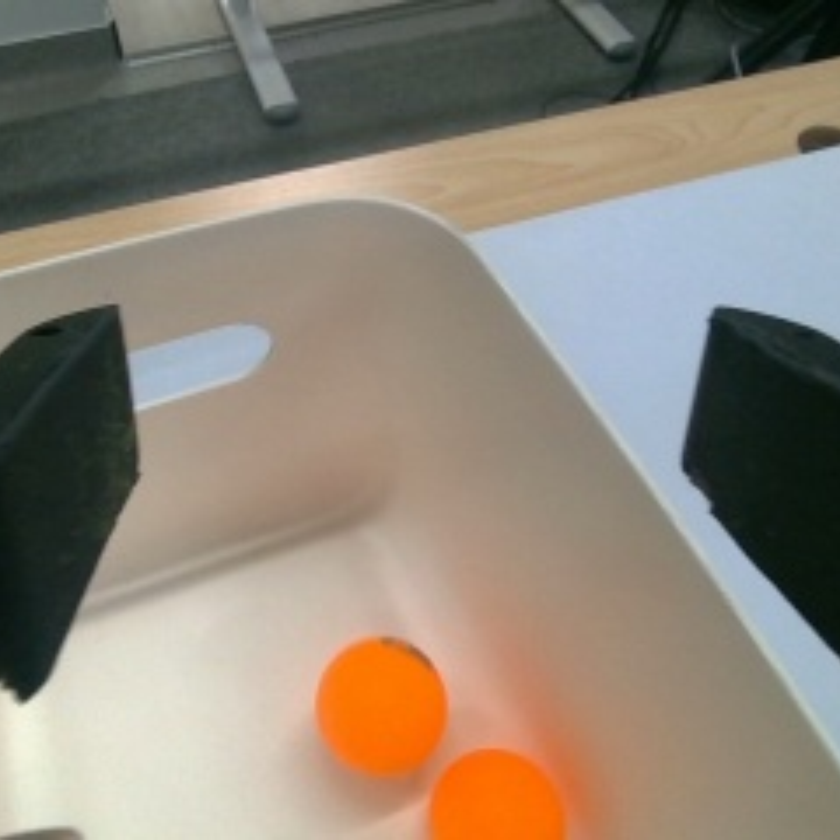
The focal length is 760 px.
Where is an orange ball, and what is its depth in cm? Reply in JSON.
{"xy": [383, 691], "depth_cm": 23.5}
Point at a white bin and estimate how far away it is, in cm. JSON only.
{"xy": [393, 488], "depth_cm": 29.2}
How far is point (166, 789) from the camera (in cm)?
24.9
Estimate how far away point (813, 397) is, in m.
0.084
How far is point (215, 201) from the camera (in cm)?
43.6
